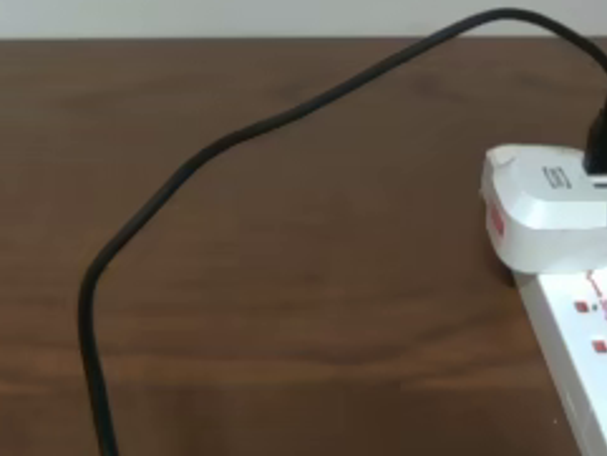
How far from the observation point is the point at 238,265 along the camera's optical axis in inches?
15.37

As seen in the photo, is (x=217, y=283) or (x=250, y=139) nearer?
(x=217, y=283)

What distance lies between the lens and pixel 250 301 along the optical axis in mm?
370

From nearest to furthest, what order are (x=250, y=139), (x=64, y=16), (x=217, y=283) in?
(x=217, y=283)
(x=250, y=139)
(x=64, y=16)

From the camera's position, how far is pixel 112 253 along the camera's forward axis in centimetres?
39.5

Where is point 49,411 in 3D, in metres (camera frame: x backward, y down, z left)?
(-0.321, 0.070, 0.097)

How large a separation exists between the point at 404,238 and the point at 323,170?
76 millimetres

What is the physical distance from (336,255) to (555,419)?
5.03 inches

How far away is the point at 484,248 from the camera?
39.8cm

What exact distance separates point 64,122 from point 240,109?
110 mm

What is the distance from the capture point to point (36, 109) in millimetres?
520

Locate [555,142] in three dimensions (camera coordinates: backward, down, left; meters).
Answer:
(-0.478, -0.051, -0.149)

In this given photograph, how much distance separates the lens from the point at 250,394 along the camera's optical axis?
32.6 centimetres

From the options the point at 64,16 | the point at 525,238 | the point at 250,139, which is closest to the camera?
the point at 525,238

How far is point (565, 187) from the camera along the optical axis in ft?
1.101

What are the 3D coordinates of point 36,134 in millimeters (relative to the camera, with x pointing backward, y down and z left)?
(-496, -57, 162)

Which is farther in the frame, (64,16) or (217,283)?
(64,16)

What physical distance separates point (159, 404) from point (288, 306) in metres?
0.074

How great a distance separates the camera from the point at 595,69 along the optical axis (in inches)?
21.97

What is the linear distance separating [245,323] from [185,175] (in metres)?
0.124

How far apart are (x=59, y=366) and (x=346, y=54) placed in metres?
0.331

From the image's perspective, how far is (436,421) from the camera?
0.313 meters
